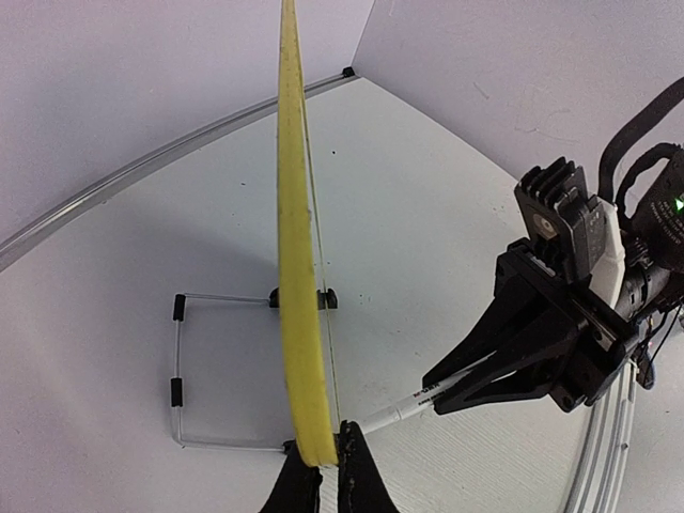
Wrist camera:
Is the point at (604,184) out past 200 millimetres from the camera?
no
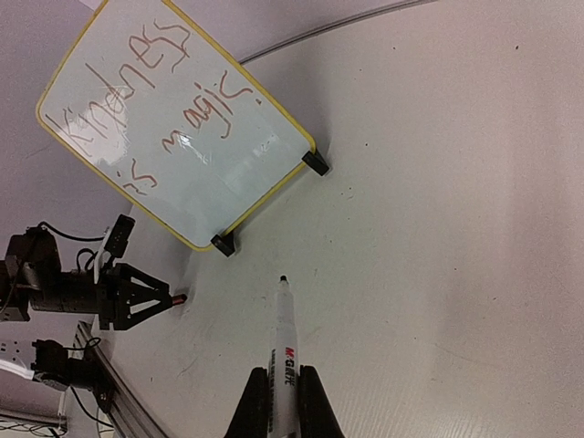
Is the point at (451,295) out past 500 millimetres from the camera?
no
